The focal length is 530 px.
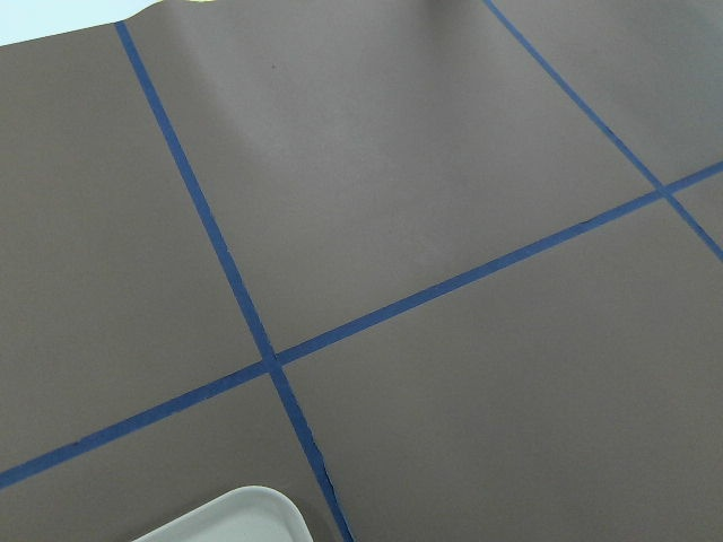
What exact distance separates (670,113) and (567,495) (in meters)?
0.422

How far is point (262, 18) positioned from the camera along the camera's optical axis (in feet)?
1.814

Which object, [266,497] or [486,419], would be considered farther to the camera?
[486,419]

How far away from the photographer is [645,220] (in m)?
0.481

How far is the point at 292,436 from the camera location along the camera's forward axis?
354 mm

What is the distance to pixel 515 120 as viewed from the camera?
1.718 feet

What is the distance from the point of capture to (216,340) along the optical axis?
0.380 m

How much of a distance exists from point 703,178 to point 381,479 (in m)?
0.430

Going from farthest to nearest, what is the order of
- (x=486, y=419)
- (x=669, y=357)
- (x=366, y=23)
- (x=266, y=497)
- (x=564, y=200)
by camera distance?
1. (x=366, y=23)
2. (x=564, y=200)
3. (x=669, y=357)
4. (x=486, y=419)
5. (x=266, y=497)

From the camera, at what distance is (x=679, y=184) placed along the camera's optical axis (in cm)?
50.8

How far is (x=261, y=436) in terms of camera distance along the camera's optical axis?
0.352 meters

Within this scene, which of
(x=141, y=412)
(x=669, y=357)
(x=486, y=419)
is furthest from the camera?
(x=669, y=357)

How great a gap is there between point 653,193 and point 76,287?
1.664 ft

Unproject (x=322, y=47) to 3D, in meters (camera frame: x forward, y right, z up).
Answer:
(0.542, -0.041, 0.234)

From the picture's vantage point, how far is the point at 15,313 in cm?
37.2

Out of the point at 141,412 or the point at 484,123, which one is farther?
the point at 484,123

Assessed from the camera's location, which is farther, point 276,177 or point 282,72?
point 282,72

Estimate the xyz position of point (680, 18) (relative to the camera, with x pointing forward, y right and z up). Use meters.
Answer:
(0.644, 0.393, 0.316)

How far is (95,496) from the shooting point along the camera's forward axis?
0.323m

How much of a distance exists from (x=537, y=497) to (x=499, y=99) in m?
0.376

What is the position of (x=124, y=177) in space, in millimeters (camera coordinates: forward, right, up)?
(438, -198, 80)

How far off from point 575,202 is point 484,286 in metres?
0.134

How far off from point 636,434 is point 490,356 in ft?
0.385
